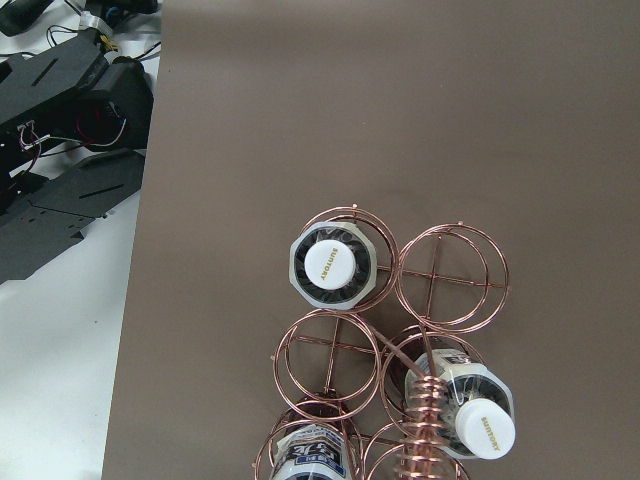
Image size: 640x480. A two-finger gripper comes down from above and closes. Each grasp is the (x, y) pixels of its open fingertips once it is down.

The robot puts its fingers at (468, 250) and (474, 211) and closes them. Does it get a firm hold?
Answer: Yes

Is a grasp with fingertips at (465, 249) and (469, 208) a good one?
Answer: Yes

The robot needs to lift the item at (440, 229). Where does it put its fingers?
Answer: [[463, 241], [469, 215]]

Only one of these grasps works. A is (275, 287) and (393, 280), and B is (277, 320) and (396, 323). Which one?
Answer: A

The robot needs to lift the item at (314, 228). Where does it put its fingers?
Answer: [[310, 320], [356, 208]]

